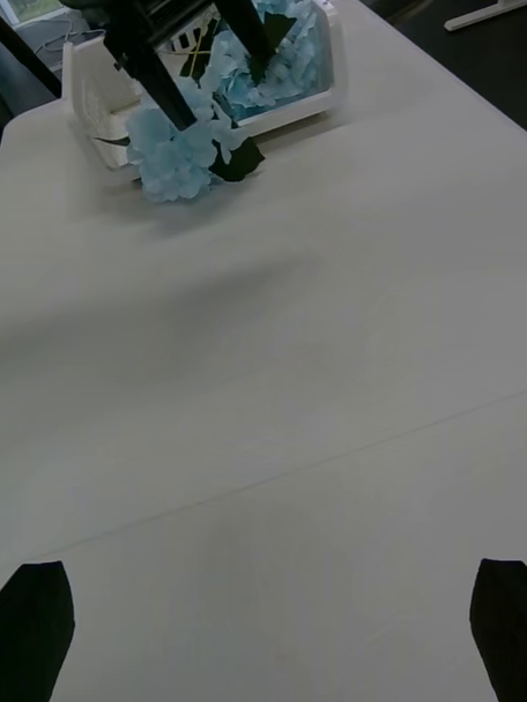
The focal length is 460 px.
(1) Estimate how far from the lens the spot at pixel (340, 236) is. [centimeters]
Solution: 50.2 centimeters
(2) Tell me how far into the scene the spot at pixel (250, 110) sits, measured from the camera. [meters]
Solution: 0.652 meters
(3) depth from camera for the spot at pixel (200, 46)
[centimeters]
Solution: 60.1 centimeters
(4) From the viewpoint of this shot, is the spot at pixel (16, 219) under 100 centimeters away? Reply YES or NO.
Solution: YES
